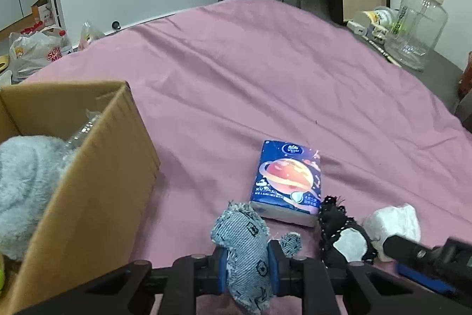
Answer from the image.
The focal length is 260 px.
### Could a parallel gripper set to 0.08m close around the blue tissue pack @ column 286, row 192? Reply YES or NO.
YES

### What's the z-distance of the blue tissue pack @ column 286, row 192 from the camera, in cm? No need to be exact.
18

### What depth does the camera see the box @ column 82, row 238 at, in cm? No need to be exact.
10

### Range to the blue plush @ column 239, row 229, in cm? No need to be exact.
13

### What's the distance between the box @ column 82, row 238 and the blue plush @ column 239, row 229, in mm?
79

